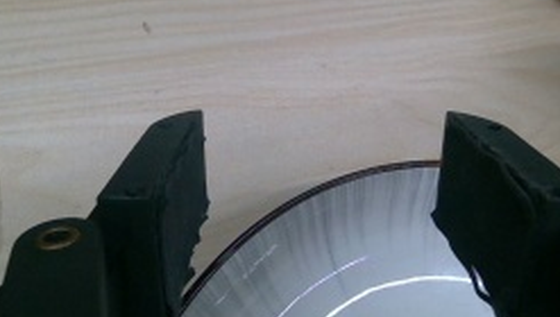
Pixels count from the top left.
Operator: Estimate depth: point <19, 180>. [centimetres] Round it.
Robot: I'd say 16 cm.
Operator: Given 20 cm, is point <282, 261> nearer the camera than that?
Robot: yep
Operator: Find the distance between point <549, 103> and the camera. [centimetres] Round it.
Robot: About 20 cm.
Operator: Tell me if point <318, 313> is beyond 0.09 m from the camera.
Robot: yep
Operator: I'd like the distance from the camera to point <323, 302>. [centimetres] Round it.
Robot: Around 14 cm.
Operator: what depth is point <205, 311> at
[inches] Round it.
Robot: Roughly 5 in from the viewpoint.
